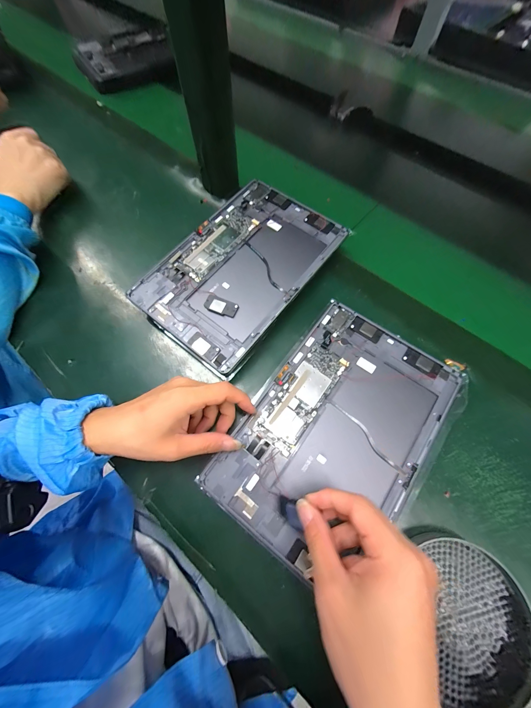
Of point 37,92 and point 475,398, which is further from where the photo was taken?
point 37,92

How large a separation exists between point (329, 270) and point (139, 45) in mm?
724

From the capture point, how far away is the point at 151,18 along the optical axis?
62.5 centimetres

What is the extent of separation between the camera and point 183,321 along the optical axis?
0.299 metres

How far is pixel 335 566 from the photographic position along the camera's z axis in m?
0.160

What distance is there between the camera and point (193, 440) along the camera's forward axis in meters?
0.225

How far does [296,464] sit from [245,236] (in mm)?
291

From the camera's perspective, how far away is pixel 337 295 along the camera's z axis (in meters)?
0.339

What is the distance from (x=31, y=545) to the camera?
0.914 ft

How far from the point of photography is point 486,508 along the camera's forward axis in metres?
0.249

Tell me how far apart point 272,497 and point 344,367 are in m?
0.155

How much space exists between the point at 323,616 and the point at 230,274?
318 millimetres

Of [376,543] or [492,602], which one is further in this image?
[492,602]

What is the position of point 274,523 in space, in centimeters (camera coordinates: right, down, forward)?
(0.8, 15.8, 23.4)

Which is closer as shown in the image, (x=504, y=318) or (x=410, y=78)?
(x=504, y=318)

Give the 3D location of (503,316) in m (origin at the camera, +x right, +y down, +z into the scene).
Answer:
(0.417, -0.065, 0.439)

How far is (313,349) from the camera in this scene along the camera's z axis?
0.294 m

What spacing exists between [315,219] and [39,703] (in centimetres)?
48.6

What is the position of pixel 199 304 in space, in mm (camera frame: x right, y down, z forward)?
(-81, -61, 307)

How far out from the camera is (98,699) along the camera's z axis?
0.639ft

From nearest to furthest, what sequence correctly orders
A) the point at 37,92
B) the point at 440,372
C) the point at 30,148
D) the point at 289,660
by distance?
the point at 289,660 < the point at 440,372 < the point at 30,148 < the point at 37,92

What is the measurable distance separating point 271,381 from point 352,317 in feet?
0.423

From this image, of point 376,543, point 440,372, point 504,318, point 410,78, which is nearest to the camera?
point 376,543
